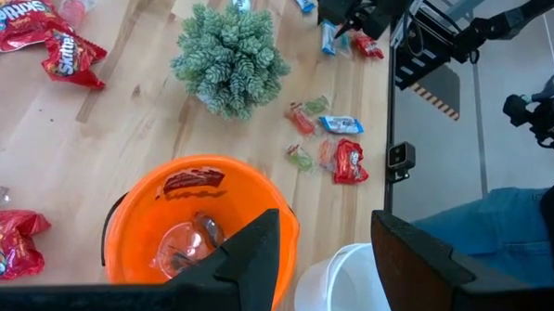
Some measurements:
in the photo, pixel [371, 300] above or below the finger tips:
below
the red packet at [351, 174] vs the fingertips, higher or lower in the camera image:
higher
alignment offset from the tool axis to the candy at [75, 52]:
left 280 millimeters / up 66 millimeters
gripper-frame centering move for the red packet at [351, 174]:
right 79 millimeters / down 134 millimeters
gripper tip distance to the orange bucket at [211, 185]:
252 millimeters
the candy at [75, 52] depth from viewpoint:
357 millimeters
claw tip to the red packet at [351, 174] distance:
428 millimeters
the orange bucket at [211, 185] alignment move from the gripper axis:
left 110 millimeters / down 75 millimeters
